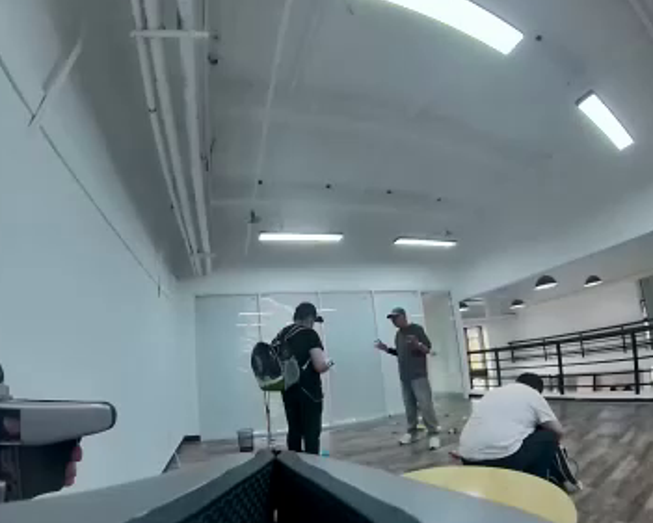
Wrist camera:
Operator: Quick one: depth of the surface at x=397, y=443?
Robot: 3.11 m
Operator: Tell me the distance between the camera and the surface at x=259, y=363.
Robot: 2.12 m
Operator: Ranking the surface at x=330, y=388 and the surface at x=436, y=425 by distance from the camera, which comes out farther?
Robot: The surface at x=330, y=388
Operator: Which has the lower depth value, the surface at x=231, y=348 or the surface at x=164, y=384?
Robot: The surface at x=164, y=384
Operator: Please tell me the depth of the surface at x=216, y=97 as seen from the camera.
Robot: 2.64 m
